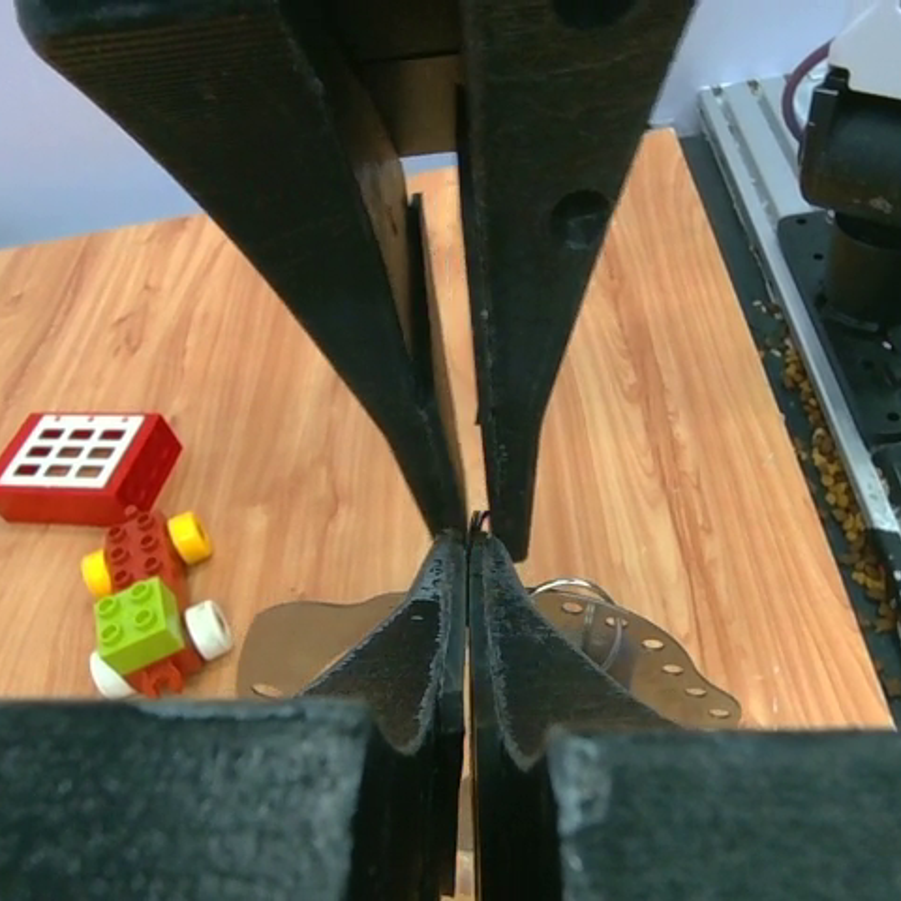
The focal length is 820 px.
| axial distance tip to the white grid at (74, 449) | 8.7 inches |
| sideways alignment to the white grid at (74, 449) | left by 9.3 inches |
